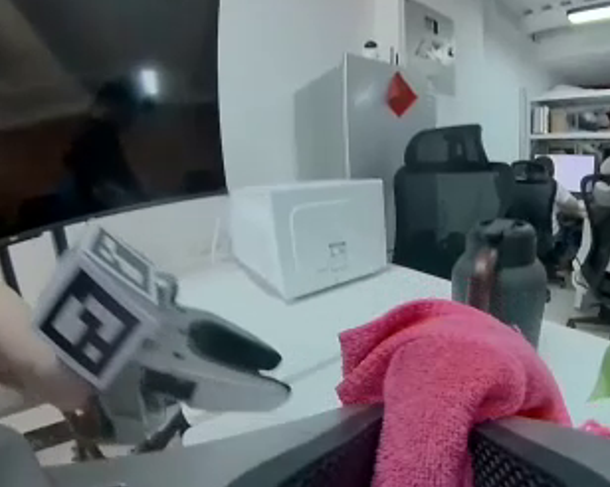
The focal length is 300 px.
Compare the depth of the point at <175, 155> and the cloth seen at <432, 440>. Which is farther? That's the point at <175, 155>.
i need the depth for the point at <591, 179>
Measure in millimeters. Approximately 1022 millimeters.
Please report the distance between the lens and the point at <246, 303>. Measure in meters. Roughly 0.740 meters.
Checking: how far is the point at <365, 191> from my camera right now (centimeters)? It's 73.3 centimeters away.
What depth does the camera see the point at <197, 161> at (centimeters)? Approximately 89.8 centimeters.
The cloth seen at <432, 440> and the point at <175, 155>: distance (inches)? ~37.3 inches
